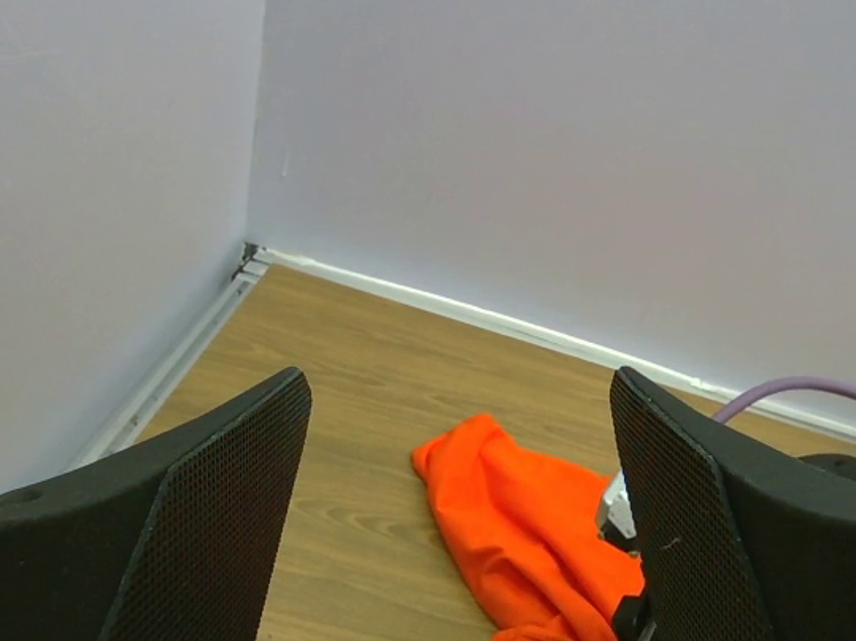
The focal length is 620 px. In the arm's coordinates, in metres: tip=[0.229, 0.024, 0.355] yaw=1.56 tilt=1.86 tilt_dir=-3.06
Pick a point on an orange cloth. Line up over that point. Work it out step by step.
Orange cloth: pixel (512, 505)
Going straight down, the gripper lands: below the picture
Gap right in the picture: about 0.126 m
Gap up in the picture: about 0.228 m
Picture right, in the arm's axes = (cos(yaw), sin(yaw)) = (cos(1.56), sin(1.56)) = (0.011, 1.000)
Picture up, in the arm's axes = (-sin(yaw), cos(yaw)) = (-1.000, 0.011)
Move = gap right * picture right + gap up * picture up = 0.126 * (0.011, 1.000) + 0.228 * (-1.000, 0.011) = (-0.227, 0.129) m
Target = tip + move = (0.229, 0.024) + (-0.227, 0.129) = (0.002, 0.153) m
Length of the move = sqrt((-0.227)^2 + 0.129^2) = 0.261 m
Already lined up (within 0.02 m)? 0.261 >= 0.02, so no
